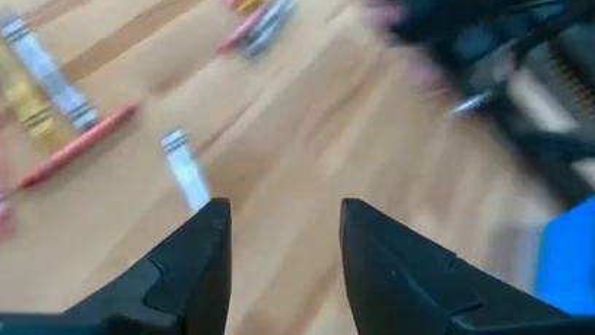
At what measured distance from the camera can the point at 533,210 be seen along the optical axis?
576mm

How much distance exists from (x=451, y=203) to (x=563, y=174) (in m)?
0.223

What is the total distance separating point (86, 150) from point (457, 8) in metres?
0.214

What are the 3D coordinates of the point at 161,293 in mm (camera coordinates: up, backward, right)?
(-17, -62, -18)

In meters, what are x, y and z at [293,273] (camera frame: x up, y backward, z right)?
(-0.073, -0.334, -0.004)

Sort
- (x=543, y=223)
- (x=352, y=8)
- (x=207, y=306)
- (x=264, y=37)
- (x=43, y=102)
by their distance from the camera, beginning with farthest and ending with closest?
(x=543, y=223)
(x=352, y=8)
(x=264, y=37)
(x=43, y=102)
(x=207, y=306)

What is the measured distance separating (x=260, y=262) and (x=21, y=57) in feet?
0.657

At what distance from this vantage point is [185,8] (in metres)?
0.369

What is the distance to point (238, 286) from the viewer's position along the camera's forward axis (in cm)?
30.3

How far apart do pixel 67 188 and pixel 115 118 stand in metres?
0.055

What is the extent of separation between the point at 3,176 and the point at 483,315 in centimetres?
25.3

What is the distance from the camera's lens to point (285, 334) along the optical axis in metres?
0.310

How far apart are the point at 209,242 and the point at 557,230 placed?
0.555 metres

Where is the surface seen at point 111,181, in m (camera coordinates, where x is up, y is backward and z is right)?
(-0.008, -0.276, -0.113)

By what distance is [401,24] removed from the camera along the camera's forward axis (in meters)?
0.193

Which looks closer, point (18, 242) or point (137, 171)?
point (18, 242)

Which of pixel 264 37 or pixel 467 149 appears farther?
pixel 467 149

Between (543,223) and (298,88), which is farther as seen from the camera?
(543,223)

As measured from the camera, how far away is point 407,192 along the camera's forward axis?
448 mm

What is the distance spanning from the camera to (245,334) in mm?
293

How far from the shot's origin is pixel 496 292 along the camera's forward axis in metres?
0.067

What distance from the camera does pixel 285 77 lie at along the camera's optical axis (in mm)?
409

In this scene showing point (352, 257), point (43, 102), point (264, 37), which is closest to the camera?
point (352, 257)
